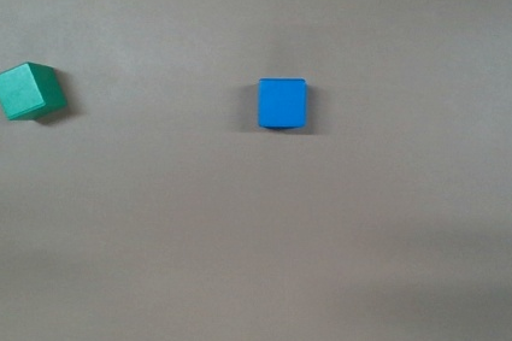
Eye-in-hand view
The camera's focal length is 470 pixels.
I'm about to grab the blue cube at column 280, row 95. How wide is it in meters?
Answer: approximately 0.048 m
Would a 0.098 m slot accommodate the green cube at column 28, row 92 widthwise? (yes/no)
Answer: yes
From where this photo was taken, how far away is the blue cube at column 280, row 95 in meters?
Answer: approximately 0.481 m
